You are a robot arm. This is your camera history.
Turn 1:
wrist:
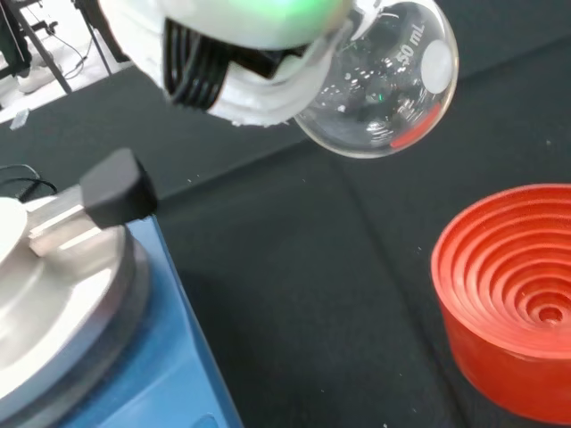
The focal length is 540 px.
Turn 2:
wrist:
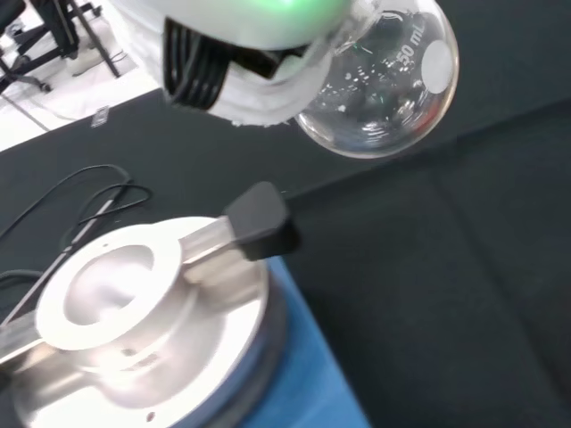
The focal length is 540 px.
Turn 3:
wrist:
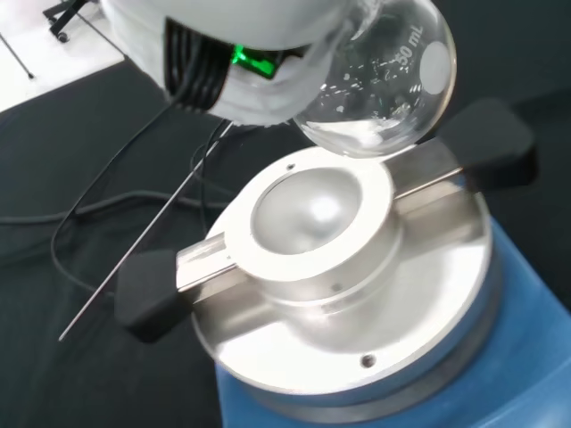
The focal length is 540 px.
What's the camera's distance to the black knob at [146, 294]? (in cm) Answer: 24 cm
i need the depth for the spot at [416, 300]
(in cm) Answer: 22 cm
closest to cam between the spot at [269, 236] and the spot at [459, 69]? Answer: The spot at [269, 236]
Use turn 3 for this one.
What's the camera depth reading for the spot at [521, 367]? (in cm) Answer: 22 cm
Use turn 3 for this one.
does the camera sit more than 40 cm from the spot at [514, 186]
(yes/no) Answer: No
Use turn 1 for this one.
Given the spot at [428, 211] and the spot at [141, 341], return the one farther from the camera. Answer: The spot at [428, 211]
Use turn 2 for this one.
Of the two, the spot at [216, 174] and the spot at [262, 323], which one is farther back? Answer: The spot at [216, 174]
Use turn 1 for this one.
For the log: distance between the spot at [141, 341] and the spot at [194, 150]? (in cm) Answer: 27 cm
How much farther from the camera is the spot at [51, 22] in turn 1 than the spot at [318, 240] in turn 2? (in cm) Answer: 229 cm
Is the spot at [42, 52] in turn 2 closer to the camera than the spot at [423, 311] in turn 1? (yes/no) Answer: No
